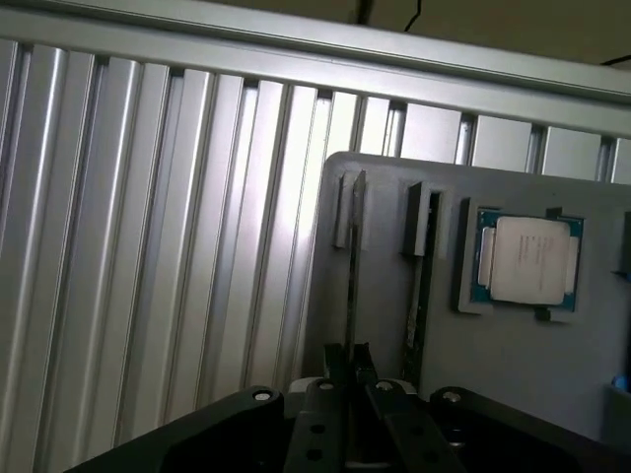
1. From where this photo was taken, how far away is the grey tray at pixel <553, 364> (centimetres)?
20.4cm
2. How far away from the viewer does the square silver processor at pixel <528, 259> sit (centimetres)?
19.1cm
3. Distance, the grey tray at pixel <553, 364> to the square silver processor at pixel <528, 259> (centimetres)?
6.2cm
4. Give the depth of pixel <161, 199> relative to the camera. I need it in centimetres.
21.0cm
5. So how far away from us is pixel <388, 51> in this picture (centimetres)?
21.1cm
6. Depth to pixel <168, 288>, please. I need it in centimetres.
20.8cm
